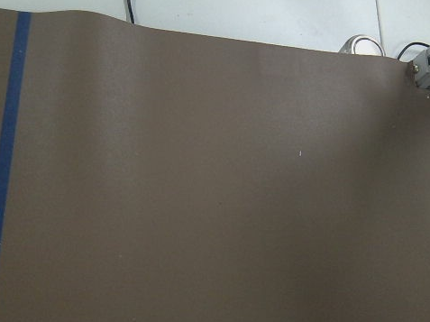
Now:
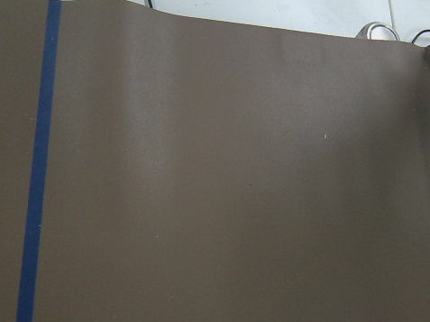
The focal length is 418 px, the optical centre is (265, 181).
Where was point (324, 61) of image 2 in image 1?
[303, 76]
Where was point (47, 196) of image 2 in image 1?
[8, 213]
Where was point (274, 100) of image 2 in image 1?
[249, 116]
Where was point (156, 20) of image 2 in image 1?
[130, 33]
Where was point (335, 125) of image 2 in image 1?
[312, 142]
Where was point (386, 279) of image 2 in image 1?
[359, 301]
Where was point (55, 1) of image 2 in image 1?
[24, 13]
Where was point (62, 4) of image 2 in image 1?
[32, 16]
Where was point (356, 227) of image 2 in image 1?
[330, 247]
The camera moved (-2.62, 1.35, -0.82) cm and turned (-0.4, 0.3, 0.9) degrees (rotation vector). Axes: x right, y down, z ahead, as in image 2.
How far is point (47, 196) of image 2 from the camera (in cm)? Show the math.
Same point in image 1: (8, 213)
Lens distortion: small
Corrected for the turn = (8, 213) rotated by (0.4, -0.3, -0.9) degrees = (6, 214)
Parallax in x = 6 − 47 = -41 px
Pixels from centre = 6 − 265 = -259 px
Depth = (focal length × move right − pixels from centre × move ahead) / parallax = (418 × (-2.62) − (-259) × (-0.82)) / (-41) = (-1095.16 − 212.38) / (-41) = -1307.54 / (-41) = 31.9 cm
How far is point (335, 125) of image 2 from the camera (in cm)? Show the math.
Same point in image 1: (312, 142)
Lens distortion: small
Corrected for the turn = (312, 142) rotated by (0.4, -0.3, -0.9) degrees = (309, 138)
Parallax in x = 309 − 335 = -26 px
Pixels from centre = 309 − 265 = 44 px
Depth = (focal length × move right − pixels from centre × move ahead) / parallax = (418 × (-2.62) − 44 × (-0.82)) / (-26) = (-1095.16 − (-36.08)) / (-26) = -1059.08 / (-26) = 40.7 cm
